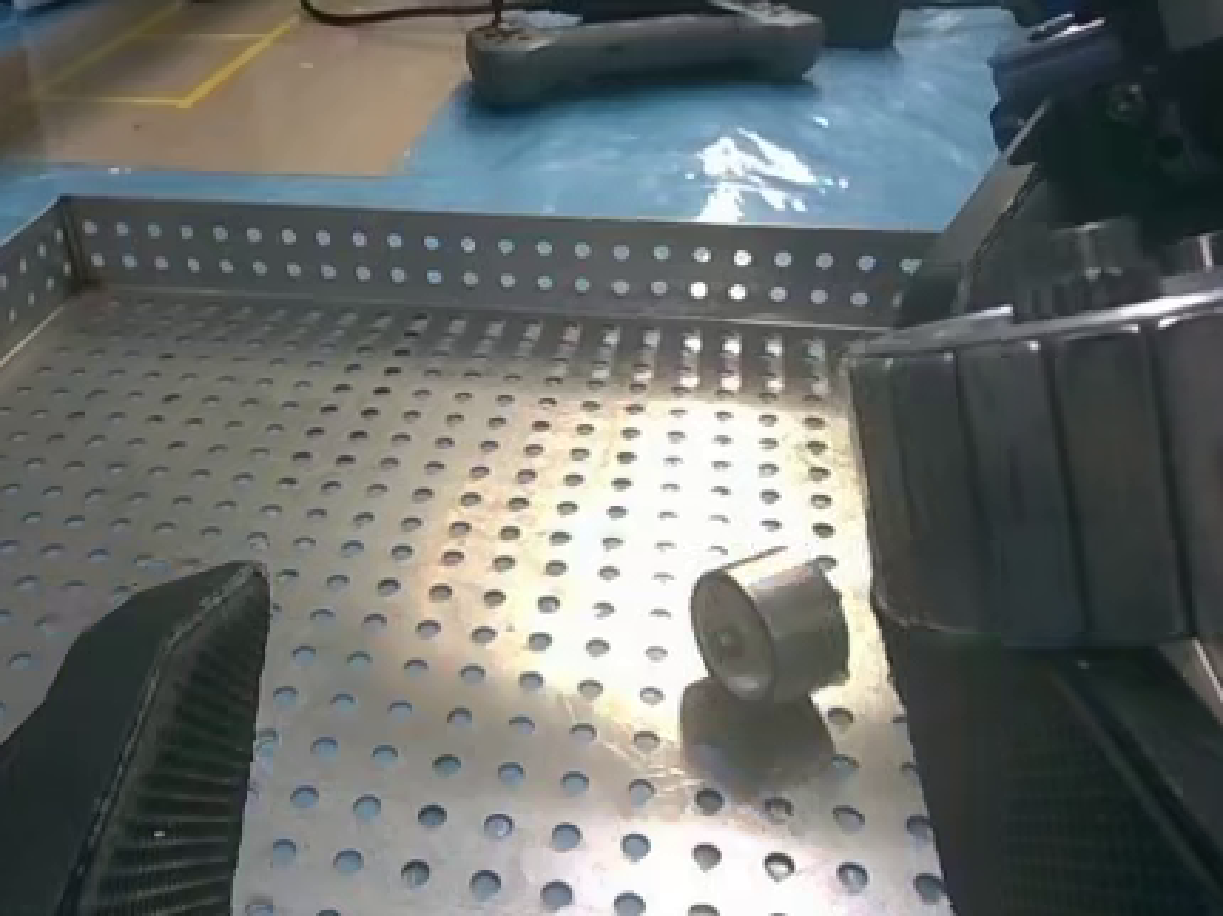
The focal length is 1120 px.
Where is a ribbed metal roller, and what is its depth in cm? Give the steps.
Position in the image: (1133, 473)
Edges: (1103, 310), (1147, 640)
Apparent span = sqrt((1147 - 1103)^2 + (640 - 310)^2) = 333 px
Actual span: about 2.3 cm
Depth = focal length * actual span / apparent span = 1120 * 2.3 / 333 = 7.7 cm
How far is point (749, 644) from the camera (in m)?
0.254
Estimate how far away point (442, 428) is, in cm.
37.0
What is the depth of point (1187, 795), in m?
0.064
